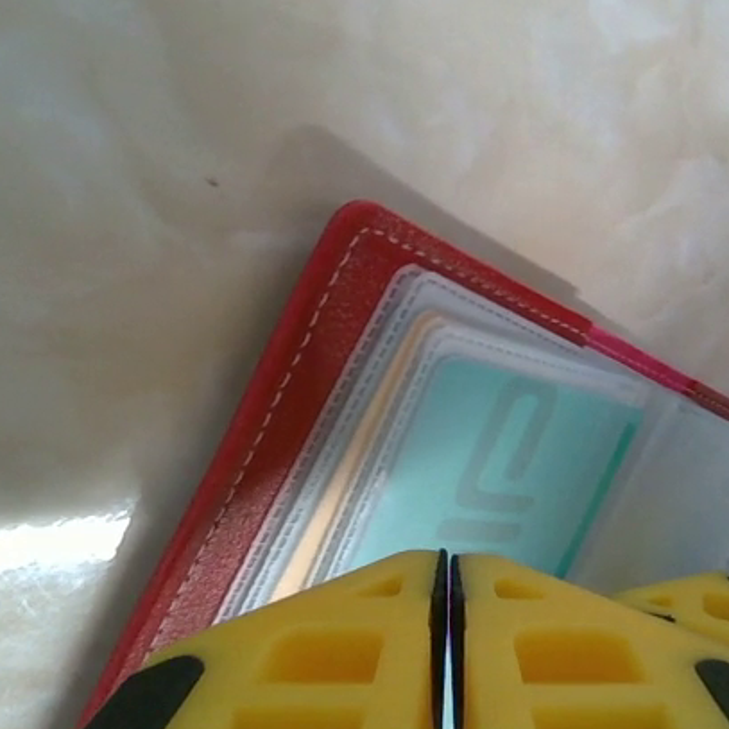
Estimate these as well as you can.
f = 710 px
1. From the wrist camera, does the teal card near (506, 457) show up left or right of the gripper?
Right
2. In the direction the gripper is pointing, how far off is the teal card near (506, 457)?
1.5 inches
